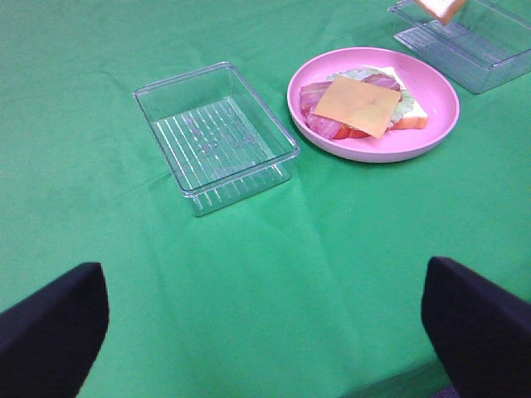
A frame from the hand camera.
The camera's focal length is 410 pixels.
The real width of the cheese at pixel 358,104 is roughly 3.4 inches.
